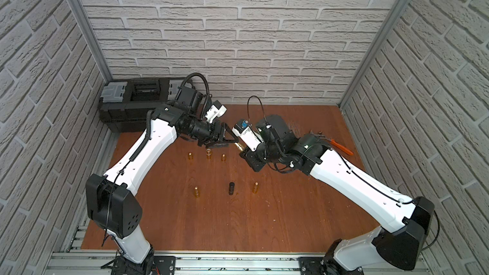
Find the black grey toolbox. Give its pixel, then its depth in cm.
(134, 99), 102.8 cm
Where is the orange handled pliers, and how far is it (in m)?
(341, 146), 1.055 m
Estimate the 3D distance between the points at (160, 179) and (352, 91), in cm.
100.3
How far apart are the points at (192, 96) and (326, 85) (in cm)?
83.8
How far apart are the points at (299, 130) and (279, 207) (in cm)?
40.9
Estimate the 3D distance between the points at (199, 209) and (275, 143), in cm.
47.3
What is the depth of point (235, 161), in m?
1.013
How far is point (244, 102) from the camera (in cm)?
126.2
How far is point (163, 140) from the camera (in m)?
0.526
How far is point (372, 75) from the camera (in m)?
1.032
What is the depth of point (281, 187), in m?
0.939
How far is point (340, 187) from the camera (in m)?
0.481
